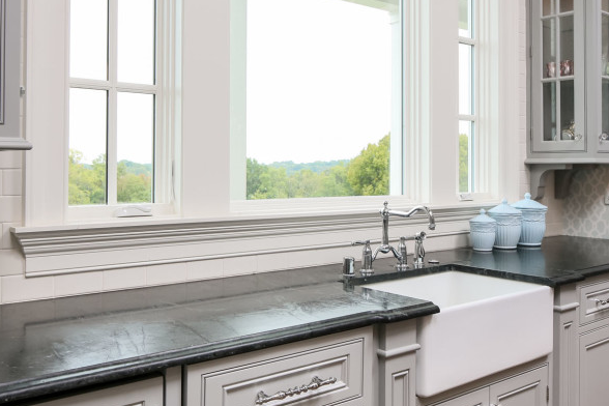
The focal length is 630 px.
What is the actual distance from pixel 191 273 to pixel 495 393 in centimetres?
114

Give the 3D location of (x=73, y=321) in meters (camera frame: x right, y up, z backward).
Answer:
(-0.62, -0.32, -1.65)

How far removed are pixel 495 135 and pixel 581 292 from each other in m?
1.24

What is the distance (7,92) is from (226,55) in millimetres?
980

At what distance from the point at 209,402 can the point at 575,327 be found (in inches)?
66.1

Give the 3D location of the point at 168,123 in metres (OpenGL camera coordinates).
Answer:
(-0.49, 0.28, -2.27)

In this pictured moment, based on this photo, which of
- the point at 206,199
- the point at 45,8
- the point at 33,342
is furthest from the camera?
the point at 206,199

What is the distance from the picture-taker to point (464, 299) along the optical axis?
2709mm

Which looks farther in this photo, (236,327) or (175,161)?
(175,161)

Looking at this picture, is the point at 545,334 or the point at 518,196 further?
the point at 518,196

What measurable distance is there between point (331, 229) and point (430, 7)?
1.25 m

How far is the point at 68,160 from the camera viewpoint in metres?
2.01

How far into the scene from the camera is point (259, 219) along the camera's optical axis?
7.93 feet

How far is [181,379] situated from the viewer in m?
1.41

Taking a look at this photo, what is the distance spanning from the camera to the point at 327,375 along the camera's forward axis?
66.5 inches

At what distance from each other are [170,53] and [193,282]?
821 millimetres

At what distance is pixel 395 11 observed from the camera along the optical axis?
10.5 feet

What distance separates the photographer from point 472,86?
140 inches

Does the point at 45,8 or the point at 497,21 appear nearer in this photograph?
the point at 45,8

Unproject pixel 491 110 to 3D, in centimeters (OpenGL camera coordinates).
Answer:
(104, 51, -354)

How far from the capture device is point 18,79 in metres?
1.51

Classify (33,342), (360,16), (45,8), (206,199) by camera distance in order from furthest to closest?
(360,16) > (206,199) > (45,8) > (33,342)

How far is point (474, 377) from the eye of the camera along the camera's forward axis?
6.68ft
